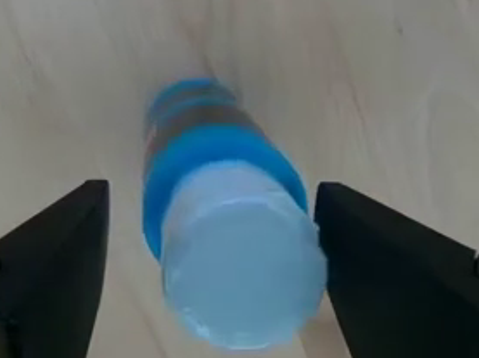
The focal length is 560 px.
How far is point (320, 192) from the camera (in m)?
0.105
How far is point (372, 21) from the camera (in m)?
0.179
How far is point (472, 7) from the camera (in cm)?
17.8
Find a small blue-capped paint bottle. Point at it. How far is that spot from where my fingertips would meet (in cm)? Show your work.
Where the fingertips would meet: pixel (211, 205), depth ≈ 11.0 cm
Small blue-capped paint bottle: pixel (229, 229), depth ≈ 8.8 cm
Ahead = object depth − fingertip depth = 8.8 − 11.0 = -2.2 cm
Right of the fingertips ≈ 0.1 cm
Down from the fingertips ≈ 0.0 cm
Distance = √(ahead² + right² + down²) = √((-2.2)² + 0.1² + 0.0²) = 2.2 cm
